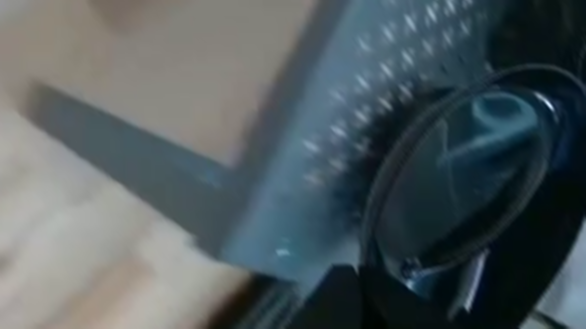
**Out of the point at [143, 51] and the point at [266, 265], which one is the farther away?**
The point at [143, 51] is further.

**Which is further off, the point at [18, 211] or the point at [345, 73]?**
The point at [18, 211] is further away.

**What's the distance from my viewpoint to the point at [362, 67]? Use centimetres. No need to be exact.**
Estimated at 17 cm.

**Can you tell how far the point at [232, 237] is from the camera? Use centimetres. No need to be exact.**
Estimated at 16 cm.

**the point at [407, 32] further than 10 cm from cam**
yes

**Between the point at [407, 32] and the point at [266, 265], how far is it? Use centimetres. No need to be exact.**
Best guess: 8 cm.

